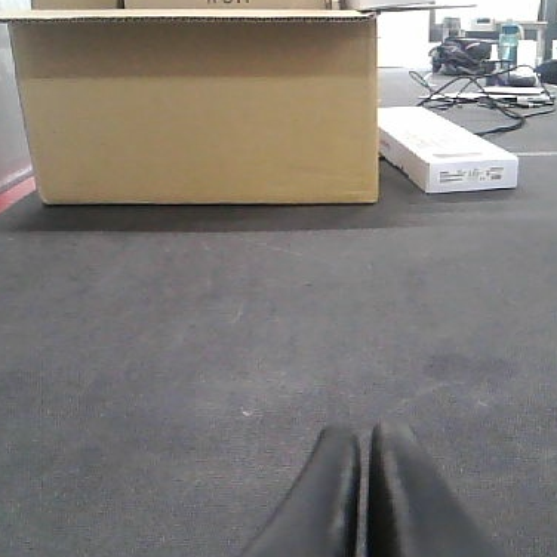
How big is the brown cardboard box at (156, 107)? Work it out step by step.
True span ≈ 43.5 cm
Edge pixels: (24, 107), (375, 107)
Span in the image = 375 - 24 = 351 px
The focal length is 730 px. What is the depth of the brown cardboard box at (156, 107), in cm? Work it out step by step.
Depth = focal length × true span / span in the image = 730 × 43.5 / 351 = 90.5 cm
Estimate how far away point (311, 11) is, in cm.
91.2
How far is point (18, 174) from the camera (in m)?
1.158
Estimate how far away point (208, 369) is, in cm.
54.0
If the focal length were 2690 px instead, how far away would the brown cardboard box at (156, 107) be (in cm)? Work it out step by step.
Depth = focal length × true span / span in the image = 2690 × 43.5 / 351 = 333.4 cm
